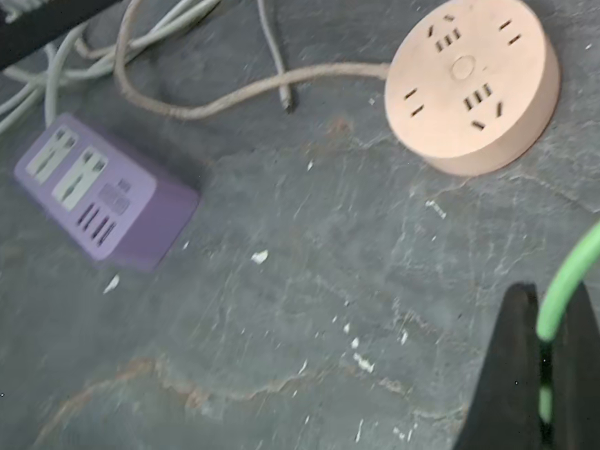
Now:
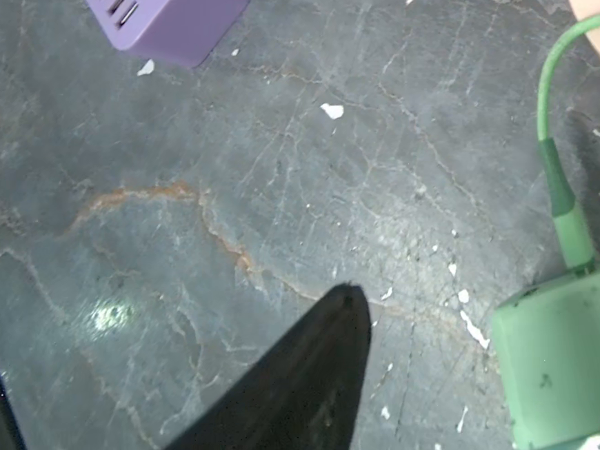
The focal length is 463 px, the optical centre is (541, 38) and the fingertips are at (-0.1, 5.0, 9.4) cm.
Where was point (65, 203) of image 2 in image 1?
[29, 425]
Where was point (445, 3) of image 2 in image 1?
[332, 160]
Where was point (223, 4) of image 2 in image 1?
[179, 211]
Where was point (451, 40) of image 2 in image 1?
[337, 181]
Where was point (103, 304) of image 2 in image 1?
out of view
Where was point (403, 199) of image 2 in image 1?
[312, 295]
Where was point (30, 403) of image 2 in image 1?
out of view
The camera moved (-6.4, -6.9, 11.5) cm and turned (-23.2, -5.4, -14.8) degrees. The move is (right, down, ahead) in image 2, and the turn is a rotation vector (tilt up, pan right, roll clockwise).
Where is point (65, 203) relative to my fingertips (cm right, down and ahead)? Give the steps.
In image 1: (29, 425)
Lens distortion: small, but non-square pixels can throw off triangulation
Estimated depth: about 22.5 cm
Right of the camera: about -23.2 cm
Down from the camera: about 7.5 cm
Offset = (right, down, depth) - fingertips = (-23.2, 7.5, 22.5) - (-0.1, 5.0, 9.4) = (-23.1, 2.5, 13.1) cm
Between the fingers? no
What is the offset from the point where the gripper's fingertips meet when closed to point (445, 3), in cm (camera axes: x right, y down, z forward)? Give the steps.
In image 1: (332, 160)
Lens distortion: small, but non-square pixels can throw off triangulation
Estimated depth: about 19.0 cm
Right of the camera = (x - centre x) * depth / focal length = (445 - 541) * 19.0 / 463 = -3.9 cm
Down from the camera = (y - centre y) * depth / focal length = (3 - 38) * 19.0 / 463 = -1.4 cm
Offset = (right, down, depth) - fingertips = (-3.9, -1.4, 19.0) - (-0.1, 5.0, 9.4) = (-3.8, -6.4, 9.6) cm
Between the fingers? no
